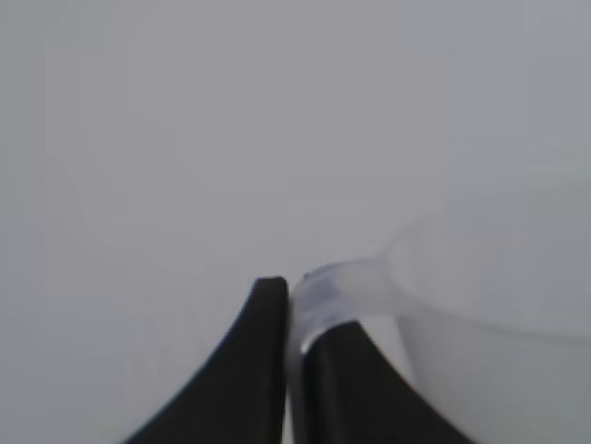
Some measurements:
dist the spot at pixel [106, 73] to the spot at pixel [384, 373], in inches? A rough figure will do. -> 11 in.
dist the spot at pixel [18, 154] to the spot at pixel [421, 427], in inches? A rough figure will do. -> 11 in.
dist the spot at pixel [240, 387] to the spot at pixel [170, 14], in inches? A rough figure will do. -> 11 in.
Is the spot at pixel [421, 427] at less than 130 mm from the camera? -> Yes.
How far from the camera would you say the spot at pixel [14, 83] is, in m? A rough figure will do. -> 0.32 m.
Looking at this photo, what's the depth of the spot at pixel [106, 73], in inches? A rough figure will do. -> 13 in.
